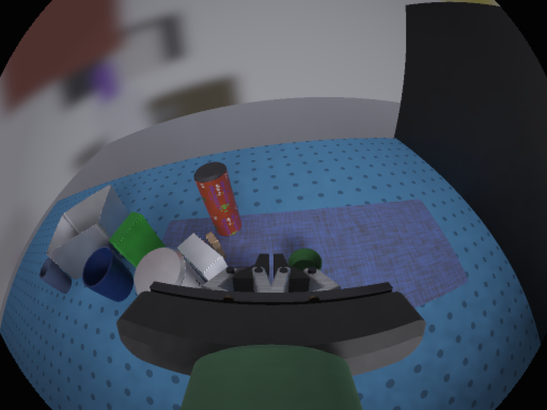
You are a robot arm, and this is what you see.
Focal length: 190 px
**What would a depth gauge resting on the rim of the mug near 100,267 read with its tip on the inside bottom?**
0.071 meters

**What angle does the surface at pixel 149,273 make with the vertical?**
90°

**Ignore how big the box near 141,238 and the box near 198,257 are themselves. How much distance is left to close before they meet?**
0.047 meters

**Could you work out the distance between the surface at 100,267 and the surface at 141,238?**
0.151 meters

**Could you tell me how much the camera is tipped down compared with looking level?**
43°

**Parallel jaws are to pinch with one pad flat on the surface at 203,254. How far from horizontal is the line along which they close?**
90°

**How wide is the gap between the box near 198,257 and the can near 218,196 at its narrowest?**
0.042 meters

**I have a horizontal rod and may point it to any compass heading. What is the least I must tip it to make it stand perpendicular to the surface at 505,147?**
0°

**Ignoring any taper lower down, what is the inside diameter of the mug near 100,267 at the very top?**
0.082 meters

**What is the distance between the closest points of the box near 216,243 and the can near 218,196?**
0.025 meters

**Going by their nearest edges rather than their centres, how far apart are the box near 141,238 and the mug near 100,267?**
0.023 meters

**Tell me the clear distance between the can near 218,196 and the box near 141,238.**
0.101 meters

